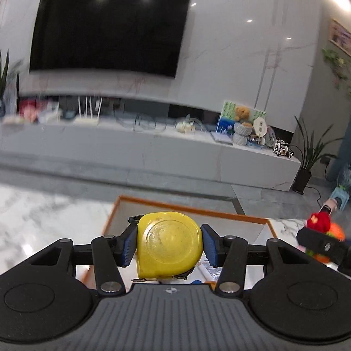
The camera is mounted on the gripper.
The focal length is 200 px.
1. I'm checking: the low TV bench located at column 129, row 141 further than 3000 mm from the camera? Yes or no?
no
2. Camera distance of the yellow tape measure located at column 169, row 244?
128 mm
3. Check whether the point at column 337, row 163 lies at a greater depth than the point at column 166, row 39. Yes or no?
yes
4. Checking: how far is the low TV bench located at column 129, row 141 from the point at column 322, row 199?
1932 mm
